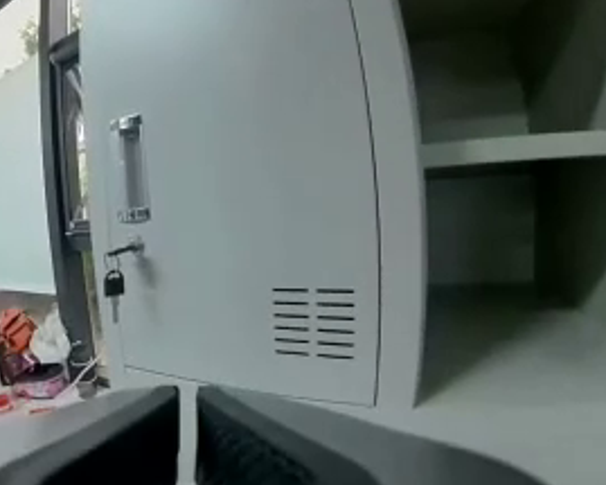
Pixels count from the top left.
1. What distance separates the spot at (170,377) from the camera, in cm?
~32 cm
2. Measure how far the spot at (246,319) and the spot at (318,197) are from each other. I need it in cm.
~12 cm
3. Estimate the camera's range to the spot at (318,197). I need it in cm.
~27 cm
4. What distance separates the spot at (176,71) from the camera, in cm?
~28 cm
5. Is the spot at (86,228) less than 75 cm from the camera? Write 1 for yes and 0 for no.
0
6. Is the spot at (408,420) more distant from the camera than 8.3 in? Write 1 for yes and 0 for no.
1
